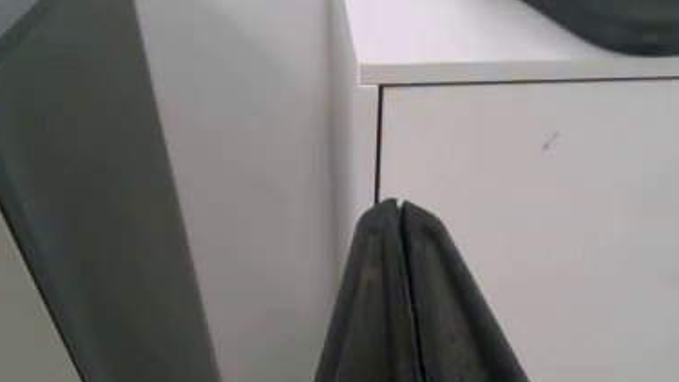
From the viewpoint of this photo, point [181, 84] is 0.582 m away.
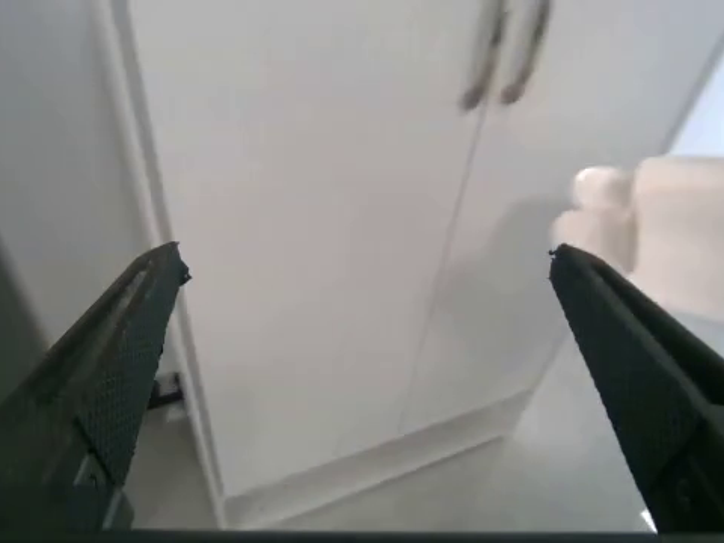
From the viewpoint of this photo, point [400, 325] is 0.509 m away.
